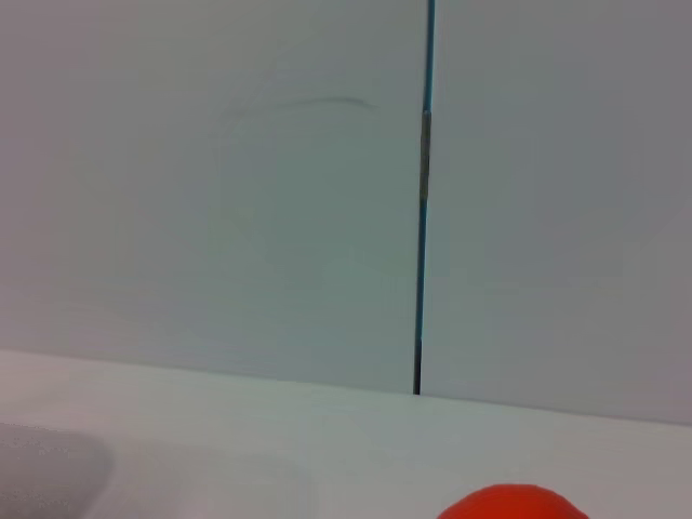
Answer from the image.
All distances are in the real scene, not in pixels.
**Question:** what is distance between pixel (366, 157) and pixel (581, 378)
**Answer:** about 23.8 cm

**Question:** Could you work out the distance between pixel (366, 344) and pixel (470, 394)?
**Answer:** about 9.4 cm

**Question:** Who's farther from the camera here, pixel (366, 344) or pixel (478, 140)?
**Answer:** pixel (366, 344)

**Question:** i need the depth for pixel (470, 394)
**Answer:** about 53.3 cm

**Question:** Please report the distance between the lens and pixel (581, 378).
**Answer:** about 50.9 cm

